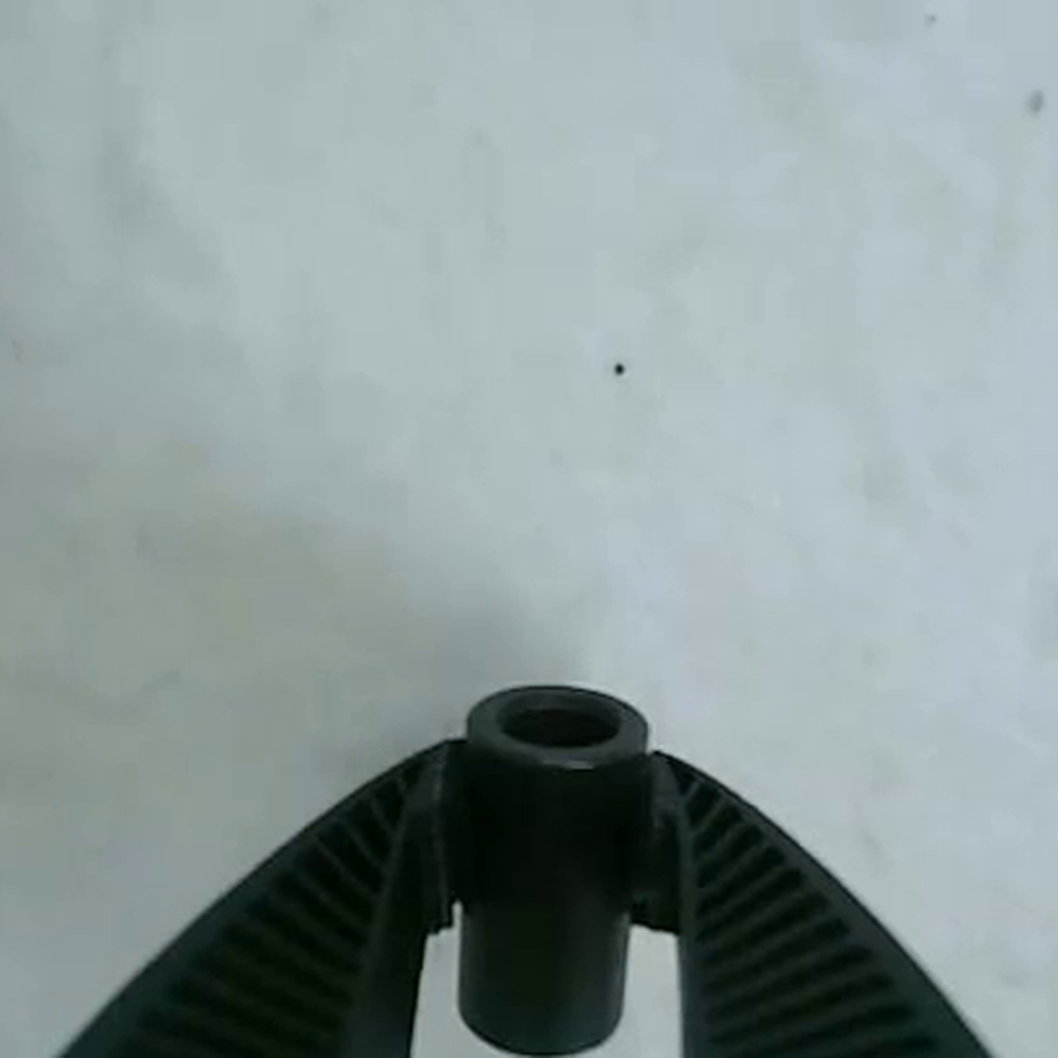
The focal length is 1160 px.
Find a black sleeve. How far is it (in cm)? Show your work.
Position in the image: (556, 888)
Opposite edges: (567, 687), (567, 1056)
Size in pixels = 1056 - 687 = 369 px
Physical size: about 4.0 cm
Distance from the camera = focal length * physical size / size in pixels = 1160 * 4.0 / 369 = 12.6 cm
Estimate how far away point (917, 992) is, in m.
0.09
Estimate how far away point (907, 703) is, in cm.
14.0
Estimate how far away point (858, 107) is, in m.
0.12
